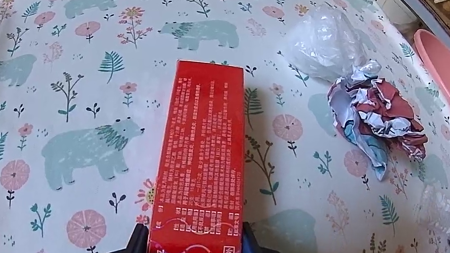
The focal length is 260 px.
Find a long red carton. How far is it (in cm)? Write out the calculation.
Position in the image: (202, 183)
Opposite edges: (155, 185), (243, 194)
Span in pixels = sqrt((243 - 155)^2 + (194 - 185)^2) = 88 px
Physical span ≈ 4.0 cm
Distance from the camera = focal length * physical span / span in pixels = 260 * 4.0 / 88 = 11.8 cm
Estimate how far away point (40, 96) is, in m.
0.158
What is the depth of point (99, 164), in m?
0.143
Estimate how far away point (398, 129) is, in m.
0.122
